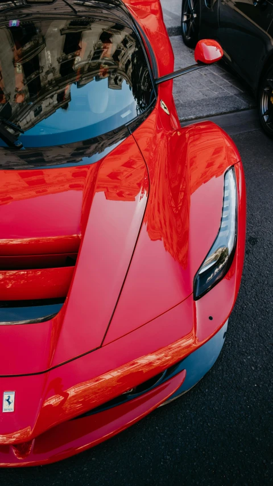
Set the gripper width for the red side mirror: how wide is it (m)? 0.16 m.
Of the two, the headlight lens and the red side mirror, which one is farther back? The red side mirror.
